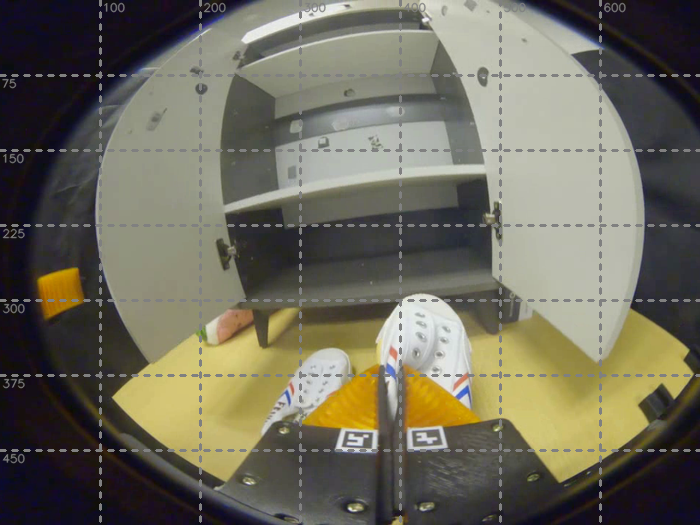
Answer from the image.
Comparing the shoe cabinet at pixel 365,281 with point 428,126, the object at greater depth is point 428,126.
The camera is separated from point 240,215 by 475 mm.
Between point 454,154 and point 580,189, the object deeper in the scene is point 454,154.
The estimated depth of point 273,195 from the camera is 375 mm.
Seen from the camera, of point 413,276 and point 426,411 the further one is point 413,276.
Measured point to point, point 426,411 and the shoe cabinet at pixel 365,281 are 370 mm apart.
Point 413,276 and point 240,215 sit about 400 mm from each other.
